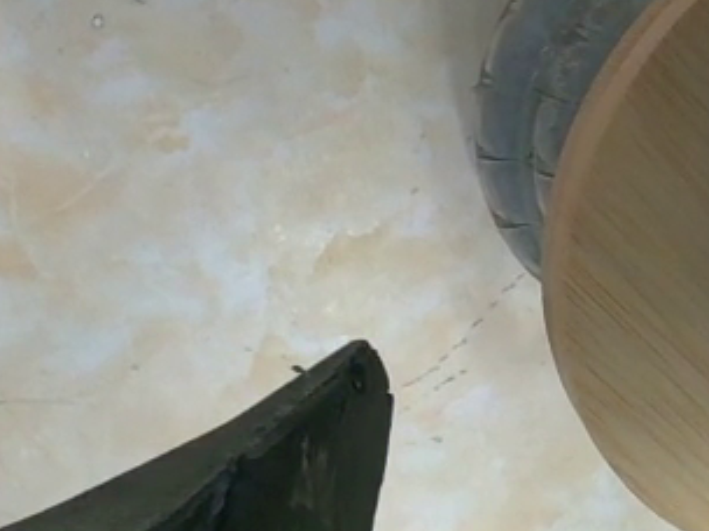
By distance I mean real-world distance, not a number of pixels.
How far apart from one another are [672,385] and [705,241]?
0.083ft

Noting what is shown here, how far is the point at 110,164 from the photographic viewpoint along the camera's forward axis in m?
0.244

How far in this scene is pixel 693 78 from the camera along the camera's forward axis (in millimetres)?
135

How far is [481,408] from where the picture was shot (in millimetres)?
278

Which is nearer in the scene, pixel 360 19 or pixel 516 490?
pixel 360 19

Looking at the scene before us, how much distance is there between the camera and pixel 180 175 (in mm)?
246

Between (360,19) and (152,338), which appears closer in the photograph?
(360,19)

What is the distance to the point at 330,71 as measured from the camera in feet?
0.787

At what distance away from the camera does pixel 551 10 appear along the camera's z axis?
23.8 centimetres

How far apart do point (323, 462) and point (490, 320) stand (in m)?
0.153

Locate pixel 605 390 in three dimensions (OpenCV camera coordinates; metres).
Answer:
(0.039, 0.020, 0.156)

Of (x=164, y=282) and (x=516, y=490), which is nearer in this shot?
(x=164, y=282)

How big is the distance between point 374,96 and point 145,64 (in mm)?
49

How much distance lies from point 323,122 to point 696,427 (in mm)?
121

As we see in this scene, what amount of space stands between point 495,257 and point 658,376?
0.109m

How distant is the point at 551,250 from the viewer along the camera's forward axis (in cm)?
15.0

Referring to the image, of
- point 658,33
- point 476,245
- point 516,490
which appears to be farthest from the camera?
point 516,490

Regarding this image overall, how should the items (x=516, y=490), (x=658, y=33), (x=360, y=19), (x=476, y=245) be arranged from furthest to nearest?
(x=516, y=490)
(x=476, y=245)
(x=360, y=19)
(x=658, y=33)

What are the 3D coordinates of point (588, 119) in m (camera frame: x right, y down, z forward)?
(0.034, -0.021, 0.143)

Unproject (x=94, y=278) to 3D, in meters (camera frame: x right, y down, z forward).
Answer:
(-0.057, 0.003, 0.254)

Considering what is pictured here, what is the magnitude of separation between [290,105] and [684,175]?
120 millimetres

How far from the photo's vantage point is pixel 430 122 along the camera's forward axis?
0.246 meters

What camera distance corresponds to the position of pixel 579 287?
148 mm
